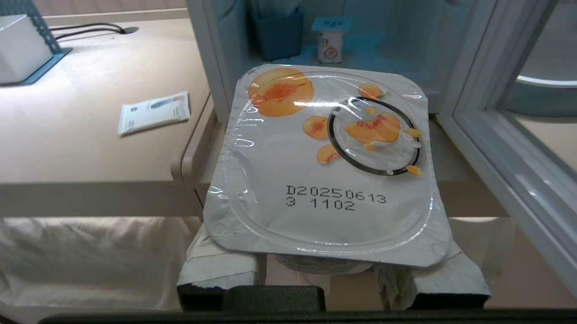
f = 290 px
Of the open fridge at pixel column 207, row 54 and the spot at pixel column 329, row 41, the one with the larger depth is the spot at pixel column 329, row 41.
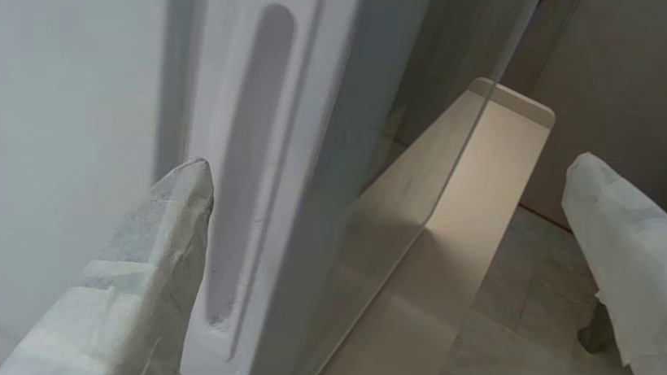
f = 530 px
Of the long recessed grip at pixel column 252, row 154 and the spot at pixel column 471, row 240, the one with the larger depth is the spot at pixel column 471, row 240.
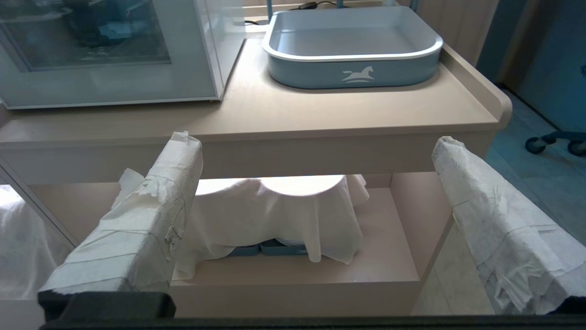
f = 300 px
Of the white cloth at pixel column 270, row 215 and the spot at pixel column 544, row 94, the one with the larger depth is the spot at pixel column 544, row 94.
